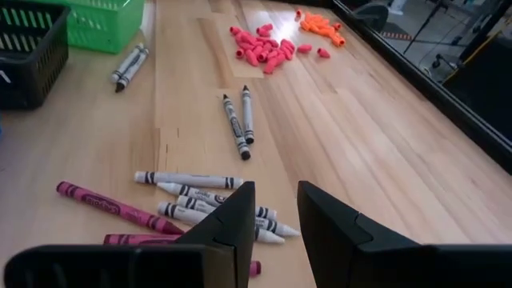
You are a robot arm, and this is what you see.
Follow the gripper's pointing line: does it get within 5 centimetres of the maroon crayon at <139, 217>?
no
Say whether the silvery-grey crayon at <241, 142> is left of the gripper.
yes
Alignment to the silvery crayon at <246, 93>, two components please: lateral and vertical. (in centimeters) No need to be exact.
left: 2 centimetres; up: 1 centimetre
how much to move the arm left or right and up or down so it lines up with the green tray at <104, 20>
(in centimeters) No need to be exact.
left: 17 centimetres; up: 8 centimetres
Along the approach axis only, how far from the fingertips to the green tray, in centimeters? No need to be exact.
21 centimetres
